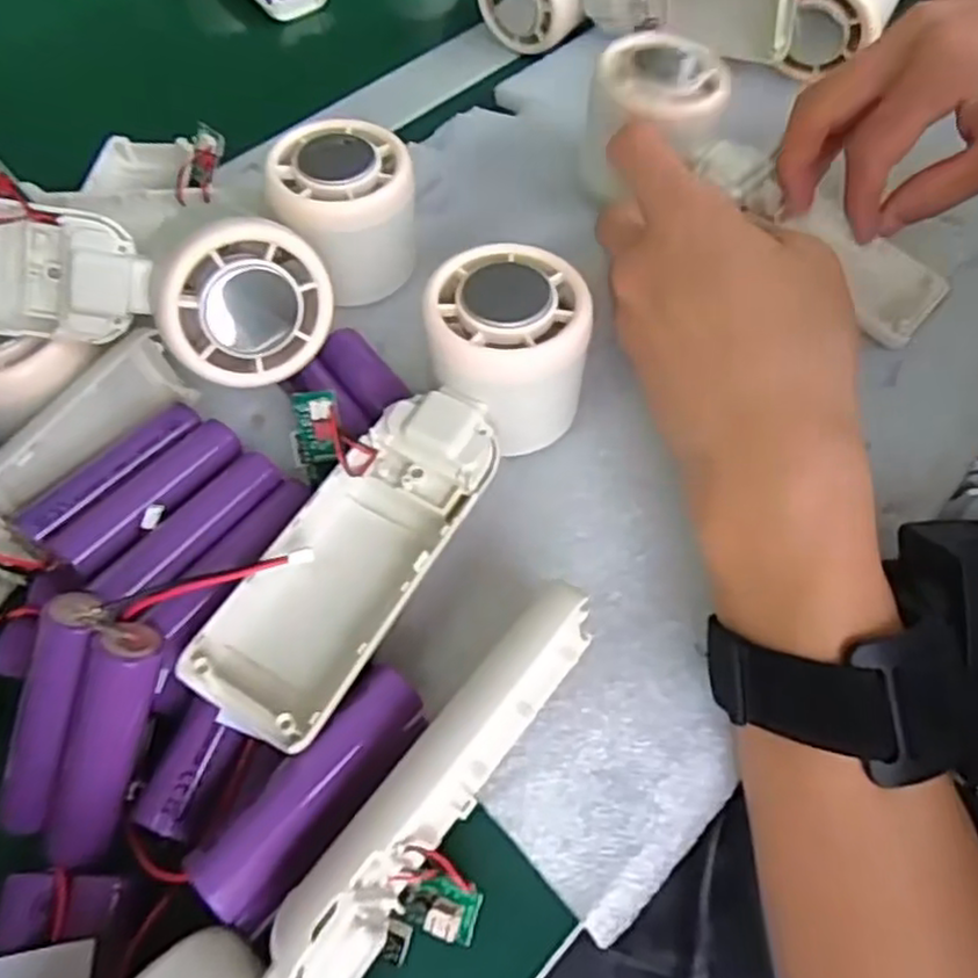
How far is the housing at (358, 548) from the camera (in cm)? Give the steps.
Edge pixels: (473, 400), (227, 727)
Real size ≈ 12.9 cm
Apparent size = sqrt((473 - 227)^2 + (727 - 400)^2) = 409 px
Focal length ≈ 780 px
Distance = focal length * real size / apparent size = 780 * 12.9 / 409 = 24.6 cm
